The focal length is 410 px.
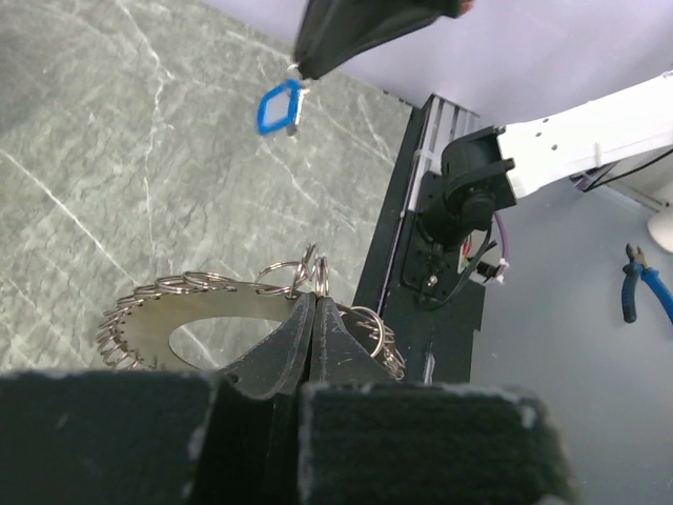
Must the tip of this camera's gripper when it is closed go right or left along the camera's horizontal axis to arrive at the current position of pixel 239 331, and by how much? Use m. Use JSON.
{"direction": "left", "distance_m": 0.087}

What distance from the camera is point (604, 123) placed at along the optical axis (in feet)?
1.205

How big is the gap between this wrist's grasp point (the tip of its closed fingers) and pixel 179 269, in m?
0.302

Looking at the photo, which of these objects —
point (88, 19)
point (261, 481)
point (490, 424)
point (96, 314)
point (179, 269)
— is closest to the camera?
point (490, 424)

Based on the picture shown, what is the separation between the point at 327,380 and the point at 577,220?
0.717 m

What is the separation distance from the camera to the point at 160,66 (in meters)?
0.537

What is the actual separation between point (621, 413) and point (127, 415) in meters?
0.625

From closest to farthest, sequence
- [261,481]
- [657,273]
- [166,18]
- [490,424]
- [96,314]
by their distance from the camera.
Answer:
[490,424] → [261,481] → [96,314] → [166,18] → [657,273]

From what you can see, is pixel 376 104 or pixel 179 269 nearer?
pixel 179 269

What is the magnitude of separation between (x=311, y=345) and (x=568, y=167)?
0.384 m

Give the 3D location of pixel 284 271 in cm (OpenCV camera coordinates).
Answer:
(-5.5, 1.8, 44.9)

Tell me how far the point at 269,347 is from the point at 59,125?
482mm

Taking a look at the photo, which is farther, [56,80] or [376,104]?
[376,104]

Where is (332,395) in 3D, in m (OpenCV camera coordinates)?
(0.000, 0.011, 0.033)

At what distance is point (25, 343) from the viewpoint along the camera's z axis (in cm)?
33.7

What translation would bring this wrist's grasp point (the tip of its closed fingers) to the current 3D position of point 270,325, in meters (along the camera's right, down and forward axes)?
(-0.059, 0.053, 0.266)

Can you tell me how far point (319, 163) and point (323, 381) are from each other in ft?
1.610

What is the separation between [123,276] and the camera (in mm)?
390

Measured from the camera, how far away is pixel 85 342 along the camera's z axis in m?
0.352

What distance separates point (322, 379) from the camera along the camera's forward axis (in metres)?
0.077

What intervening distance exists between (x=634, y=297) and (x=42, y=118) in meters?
0.803

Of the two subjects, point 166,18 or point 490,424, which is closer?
point 490,424

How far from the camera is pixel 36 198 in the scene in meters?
0.400

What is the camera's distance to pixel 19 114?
43.7cm

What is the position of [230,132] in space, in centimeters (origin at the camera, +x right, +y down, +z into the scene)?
(-13.3, -15.6, 52.2)

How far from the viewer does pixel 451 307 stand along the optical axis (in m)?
0.494

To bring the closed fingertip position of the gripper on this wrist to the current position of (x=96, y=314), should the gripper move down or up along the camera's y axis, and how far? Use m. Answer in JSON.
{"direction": "down", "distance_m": 0.035}
